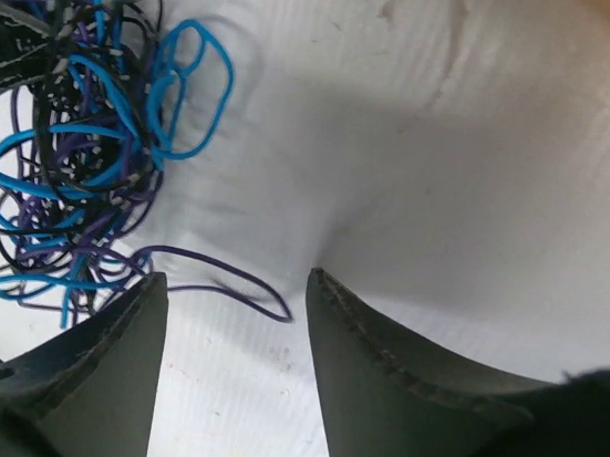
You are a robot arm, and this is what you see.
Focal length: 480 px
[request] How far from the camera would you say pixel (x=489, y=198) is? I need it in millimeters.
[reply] 127
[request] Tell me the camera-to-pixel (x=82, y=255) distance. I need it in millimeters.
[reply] 154
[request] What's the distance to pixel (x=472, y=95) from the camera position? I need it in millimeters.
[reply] 119
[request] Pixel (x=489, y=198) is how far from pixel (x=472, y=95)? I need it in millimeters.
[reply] 26
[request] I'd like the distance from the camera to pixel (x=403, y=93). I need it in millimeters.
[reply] 125
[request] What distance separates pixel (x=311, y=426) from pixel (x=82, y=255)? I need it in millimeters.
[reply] 104
